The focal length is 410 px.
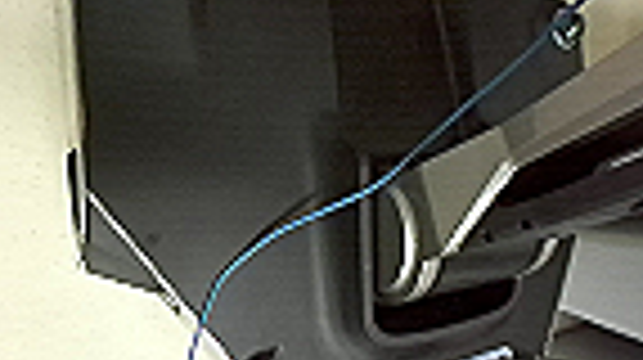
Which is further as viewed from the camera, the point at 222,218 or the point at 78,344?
the point at 78,344

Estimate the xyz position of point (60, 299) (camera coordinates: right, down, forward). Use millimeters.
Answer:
(-369, 170, 591)

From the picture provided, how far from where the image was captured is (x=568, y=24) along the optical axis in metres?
0.56

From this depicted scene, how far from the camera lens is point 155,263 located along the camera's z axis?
339 millimetres

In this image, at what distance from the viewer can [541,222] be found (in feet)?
0.86

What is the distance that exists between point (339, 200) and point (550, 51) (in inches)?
16.03

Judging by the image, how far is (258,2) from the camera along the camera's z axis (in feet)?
1.30

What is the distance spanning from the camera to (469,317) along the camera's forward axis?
0.43 meters

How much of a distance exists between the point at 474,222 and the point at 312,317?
0.556 ft

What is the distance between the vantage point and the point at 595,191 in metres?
0.23

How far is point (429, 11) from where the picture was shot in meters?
0.53

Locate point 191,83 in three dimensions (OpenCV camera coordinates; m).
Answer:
(-0.115, -0.085, 0.369)

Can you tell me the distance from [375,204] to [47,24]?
530mm

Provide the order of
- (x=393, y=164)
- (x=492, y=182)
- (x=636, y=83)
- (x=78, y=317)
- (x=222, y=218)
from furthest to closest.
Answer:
(x=78, y=317) → (x=393, y=164) → (x=222, y=218) → (x=492, y=182) → (x=636, y=83)

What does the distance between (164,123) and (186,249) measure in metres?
0.11

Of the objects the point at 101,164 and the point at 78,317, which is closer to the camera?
the point at 101,164

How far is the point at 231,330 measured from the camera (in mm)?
349
